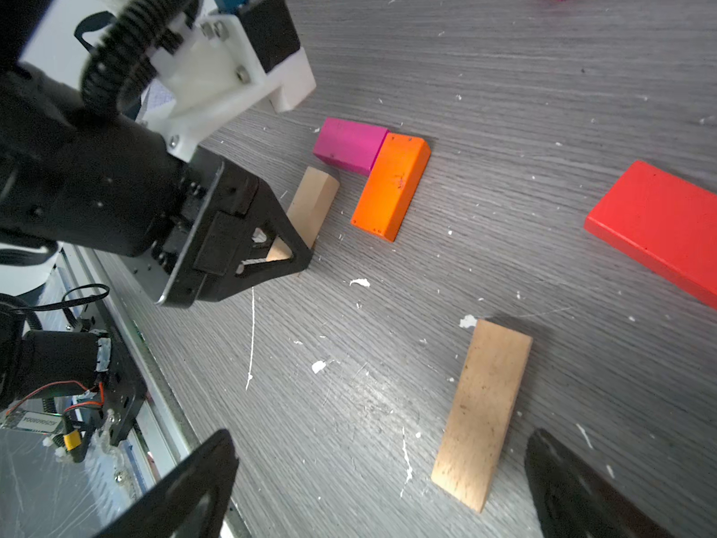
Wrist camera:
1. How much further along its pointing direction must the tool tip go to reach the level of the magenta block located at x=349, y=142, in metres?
About 0.161 m, forward only.
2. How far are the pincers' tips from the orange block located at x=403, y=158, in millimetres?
roughly 146 mm
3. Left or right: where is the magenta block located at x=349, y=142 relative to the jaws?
Left, that's it.
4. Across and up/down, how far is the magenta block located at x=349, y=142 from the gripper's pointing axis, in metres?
Go 0.028 m to the left and 0.069 m up.
